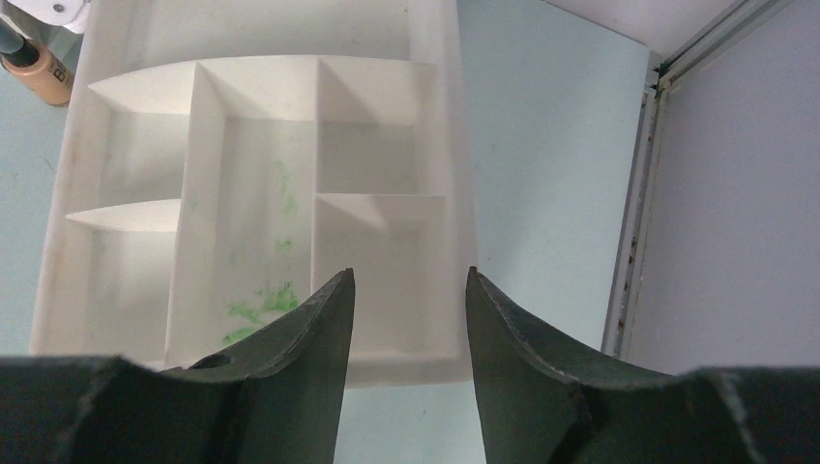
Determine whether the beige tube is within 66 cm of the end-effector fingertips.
yep
